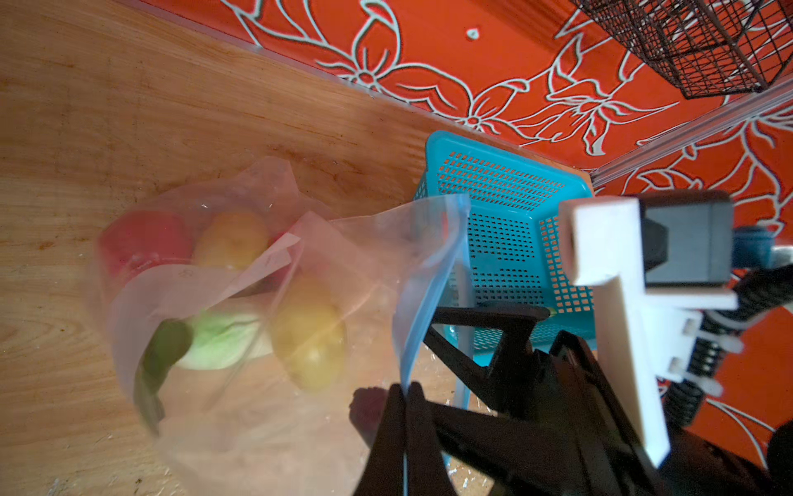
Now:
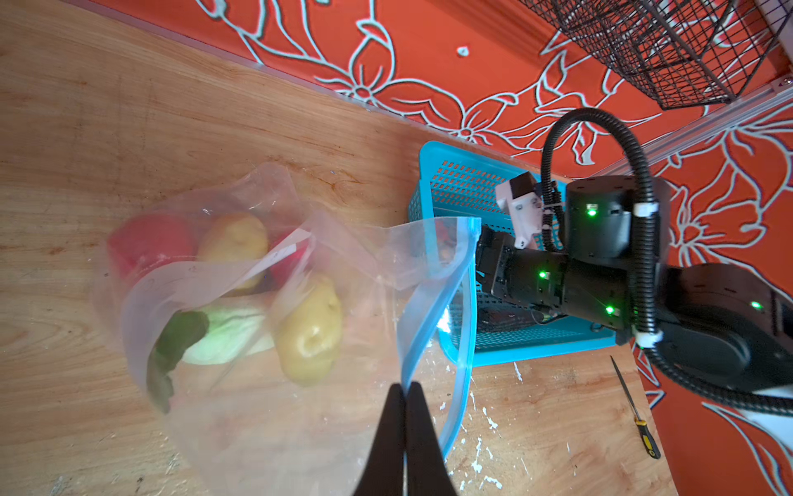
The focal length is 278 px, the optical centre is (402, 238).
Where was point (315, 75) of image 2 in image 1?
[316, 58]
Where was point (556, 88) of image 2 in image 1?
[570, 74]
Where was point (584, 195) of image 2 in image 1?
moved
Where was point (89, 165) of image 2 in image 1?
[78, 155]
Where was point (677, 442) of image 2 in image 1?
hidden
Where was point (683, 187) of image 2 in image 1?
[697, 180]
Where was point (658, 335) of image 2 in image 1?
moved
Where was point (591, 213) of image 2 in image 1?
moved
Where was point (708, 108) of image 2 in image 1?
[728, 97]
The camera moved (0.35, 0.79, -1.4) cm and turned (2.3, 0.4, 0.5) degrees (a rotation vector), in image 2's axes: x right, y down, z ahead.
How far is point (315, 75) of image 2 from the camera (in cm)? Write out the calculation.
In image 1: (316, 58)
Lens distortion: small, but non-square pixels can throw off triangulation
Depth by eye ≈ 45.3 cm
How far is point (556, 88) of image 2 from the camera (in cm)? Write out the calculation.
In image 1: (570, 74)
Lens distortion: small, but non-square pixels can throw off triangulation
Depth by eye ≈ 51.3 cm
